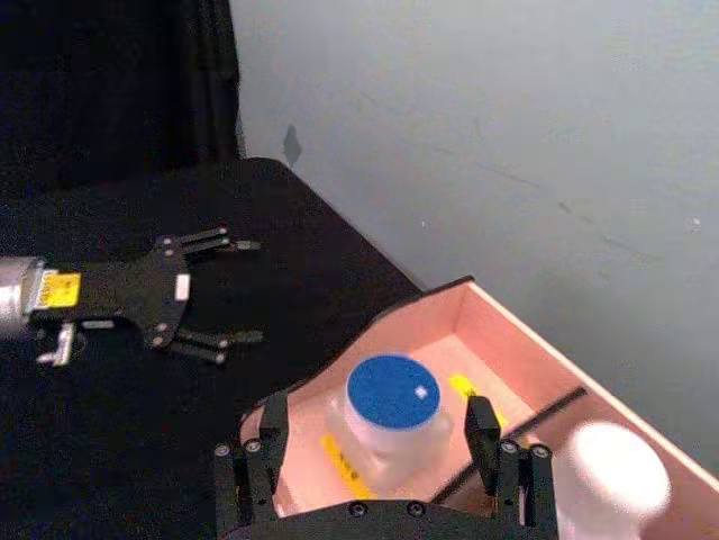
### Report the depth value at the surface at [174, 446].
~35.6 cm

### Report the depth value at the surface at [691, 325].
~29.5 cm

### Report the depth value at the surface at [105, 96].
~77.1 cm

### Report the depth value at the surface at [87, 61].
~73.0 cm

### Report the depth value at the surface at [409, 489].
~26.0 cm

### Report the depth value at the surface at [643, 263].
~31.0 cm

